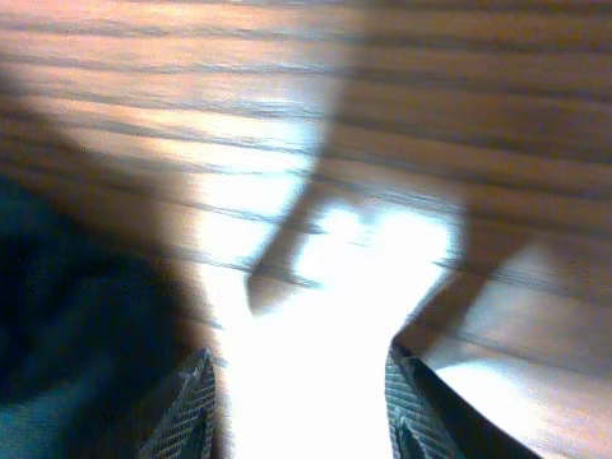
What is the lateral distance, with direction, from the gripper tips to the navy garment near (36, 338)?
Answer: left by 6.6 centimeters
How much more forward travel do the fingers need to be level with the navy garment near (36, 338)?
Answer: 1.0 centimeters
